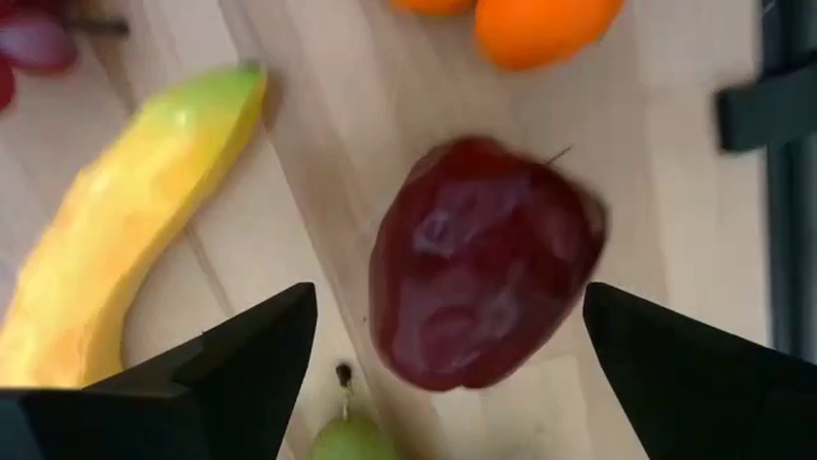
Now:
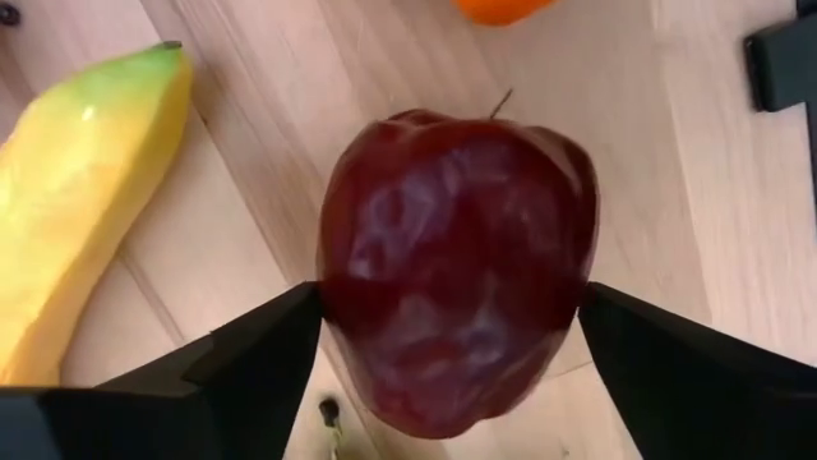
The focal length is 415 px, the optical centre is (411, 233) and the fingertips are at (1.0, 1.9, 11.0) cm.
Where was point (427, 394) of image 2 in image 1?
[438, 348]
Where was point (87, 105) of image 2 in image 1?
[181, 112]
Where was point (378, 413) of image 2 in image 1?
[391, 367]
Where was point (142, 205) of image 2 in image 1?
[210, 192]
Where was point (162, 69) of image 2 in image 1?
[245, 88]
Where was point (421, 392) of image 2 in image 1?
[435, 346]
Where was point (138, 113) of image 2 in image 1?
[224, 123]
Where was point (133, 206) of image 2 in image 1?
[208, 194]
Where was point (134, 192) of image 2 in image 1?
[208, 184]
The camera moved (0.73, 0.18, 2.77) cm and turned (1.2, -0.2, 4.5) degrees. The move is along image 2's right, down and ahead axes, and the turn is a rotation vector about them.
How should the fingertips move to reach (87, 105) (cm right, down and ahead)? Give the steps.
Same point in image 1: (181, 112)
Lens distortion: small
Corrected for the turn = (181, 112) rotated by (-1.2, 0.2, -4.5) degrees = (176, 140)
Parallax in x = 176 − 87 = 89 px
Pixels from centre = 176 − 411 = -235 px
Depth = (focal length × move right − pixels from centre × move ahead) / parallax = (415 × 0.73 − (-235) × 2.77) / 89 = (302.95 − (-650.95)) / 89 = 953.9 / 89 = 10.7 cm
Right of the camera ≈ -8.5 cm
Down from the camera ≈ -3.4 cm
From the fingertips = (right, down, depth) − fingertips = (-8.5, -3.4, 10.7) − (1.0, 1.9, 11.0) = (-9.5, -5.3, -0.3) cm
Between the fingers? no
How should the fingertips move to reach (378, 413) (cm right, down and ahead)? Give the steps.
Same point in image 1: (391, 367)
Lens distortion: small
Corrected for the turn = (391, 367) rotated by (-1.2, 0.2, -4.5) degrees = (403, 378)
Parallax in y = 378 − 413 = -35 px
Pixels from centre = 378 − 233 = 145 px
Depth = (focal length × move down − pixels from centre × move ahead) / parallax = (415 × 0.18 − 145 × 2.77) / (-35) = (74.7 − 401.65) / (-35) = -326.95 / (-35) = 9.3 cm
Right of the camera = (x − centre x) × depth / focal length = (378 − 411) × 9.3 / 415 = -0.7 cm
Down from the camera = (y − centre y) × depth / focal length = (413 − 233) × 9.3 / 415 = 4.0 cm
From the fingertips = (right, down, depth) − fingertips = (-0.7, 4.0, 9.3) − (1.0, 1.9, 11.0) = (-1.7, 2.1, -1.7) cm
Between the fingers? maybe
